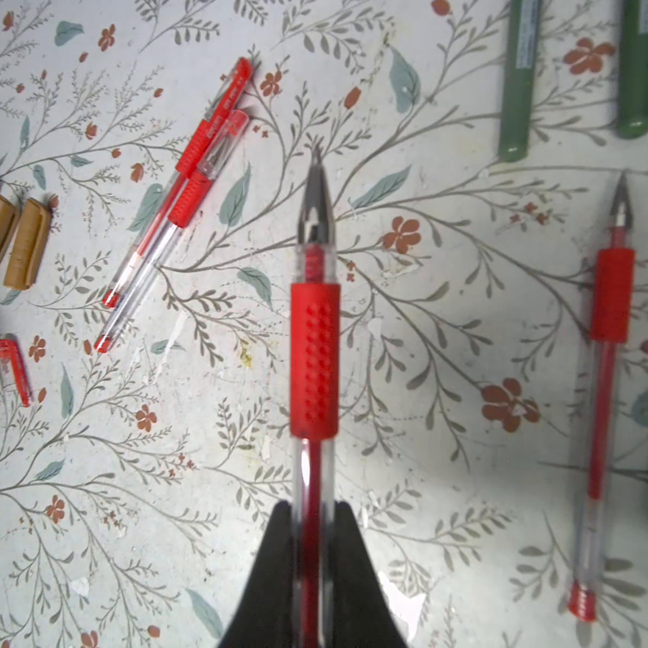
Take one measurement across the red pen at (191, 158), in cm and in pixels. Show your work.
True size: about 14.8 cm
Endpoints: (106, 307), (248, 60)
Size in pixels = sqrt((248 - 106)^2 + (307 - 60)^2) = 285 px
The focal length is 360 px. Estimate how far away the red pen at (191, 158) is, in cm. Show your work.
Distance = focal length * true size / size in pixels = 360 * 14.8 / 285 = 18.7 cm
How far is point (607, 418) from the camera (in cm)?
12.1
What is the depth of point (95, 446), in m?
0.213
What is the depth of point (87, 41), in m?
0.252
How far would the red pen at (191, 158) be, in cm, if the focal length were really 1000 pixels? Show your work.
Distance = focal length * true size / size in pixels = 1000 * 14.8 / 285 = 51.9 cm
